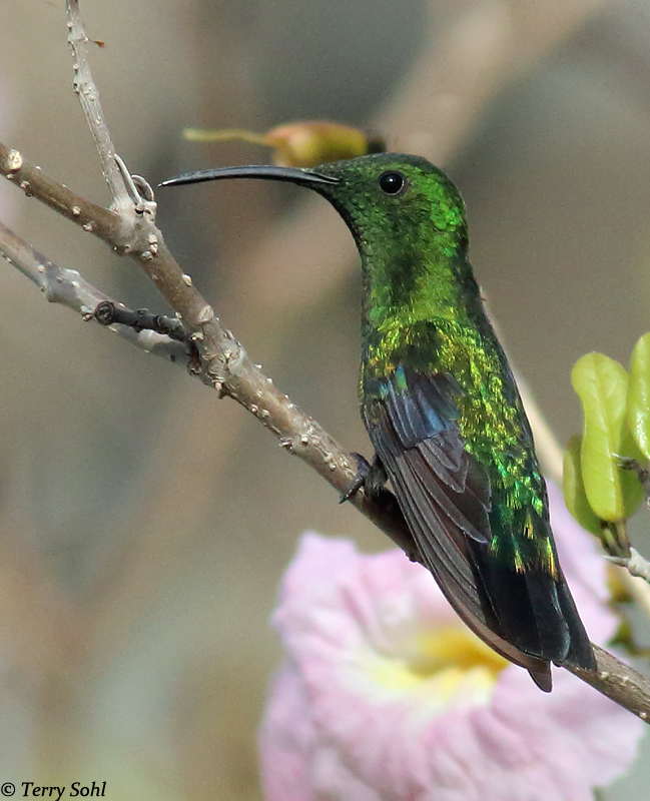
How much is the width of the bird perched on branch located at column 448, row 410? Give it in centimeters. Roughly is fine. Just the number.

3

